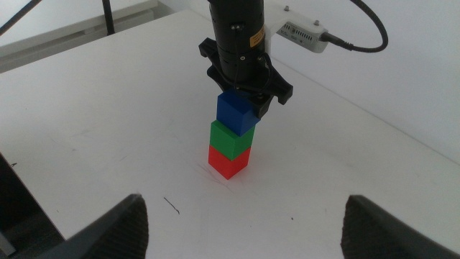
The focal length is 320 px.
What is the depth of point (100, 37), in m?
0.90
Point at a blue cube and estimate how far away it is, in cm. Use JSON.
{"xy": [237, 117], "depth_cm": 45.3}
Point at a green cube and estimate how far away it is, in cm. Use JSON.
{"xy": [231, 144], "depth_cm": 49.3}
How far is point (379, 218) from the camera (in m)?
0.10
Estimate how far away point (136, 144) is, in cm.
59.5
